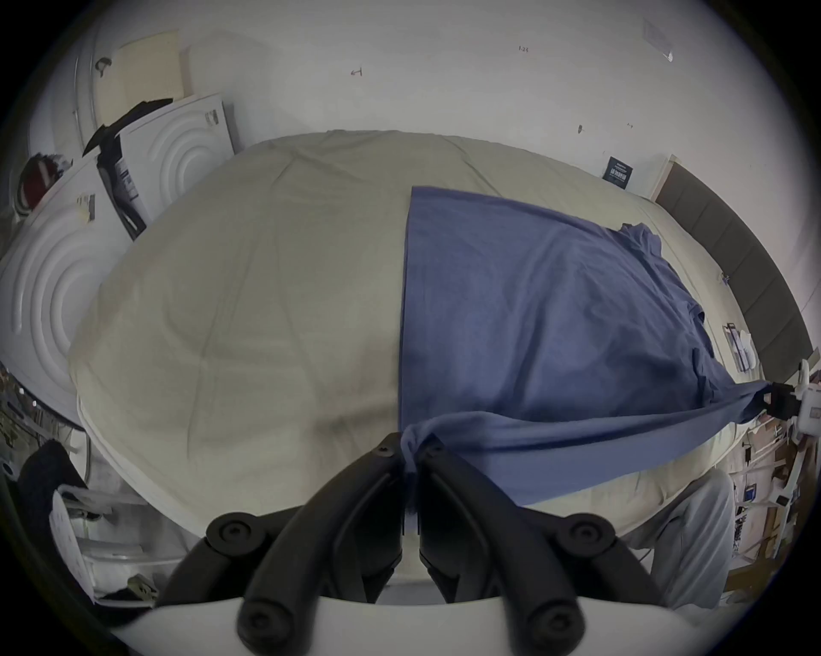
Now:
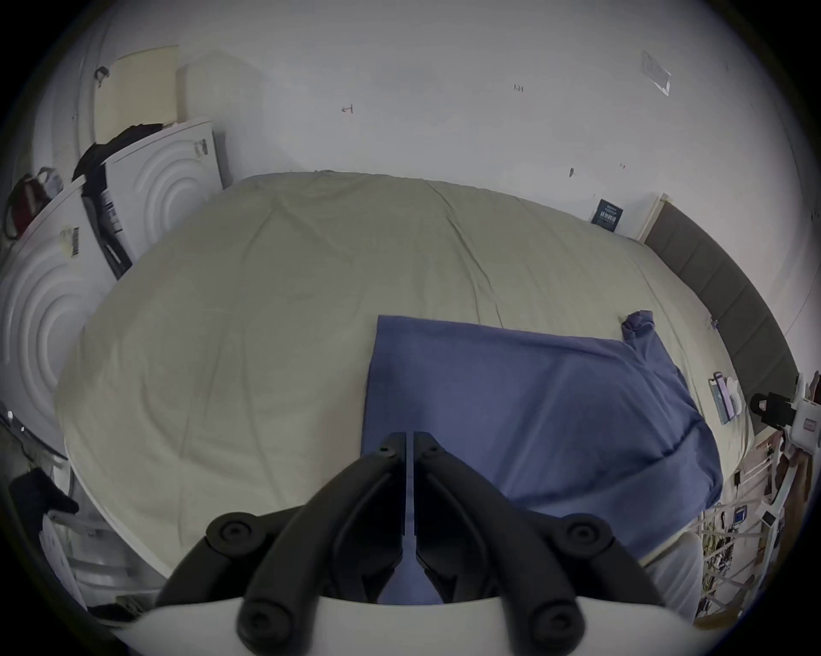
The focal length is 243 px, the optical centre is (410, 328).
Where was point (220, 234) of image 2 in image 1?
[242, 182]
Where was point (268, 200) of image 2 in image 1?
[286, 153]
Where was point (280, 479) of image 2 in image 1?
[313, 358]
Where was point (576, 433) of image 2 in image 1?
[606, 326]
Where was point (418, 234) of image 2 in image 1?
[437, 169]
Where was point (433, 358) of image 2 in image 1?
[464, 251]
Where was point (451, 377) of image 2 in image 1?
[483, 266]
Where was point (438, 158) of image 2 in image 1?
[448, 114]
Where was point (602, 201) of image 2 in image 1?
[611, 159]
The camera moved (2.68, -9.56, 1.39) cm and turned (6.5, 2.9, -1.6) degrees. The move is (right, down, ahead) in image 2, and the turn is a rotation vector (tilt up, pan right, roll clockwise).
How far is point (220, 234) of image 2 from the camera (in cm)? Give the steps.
In image 1: (242, 182)
Lens distortion: too large to triangulate
Depth by eye: about 42.3 cm
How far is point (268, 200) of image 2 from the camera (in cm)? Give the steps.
In image 1: (286, 153)
Lens distortion: too large to triangulate
Depth by eye: about 55.3 cm
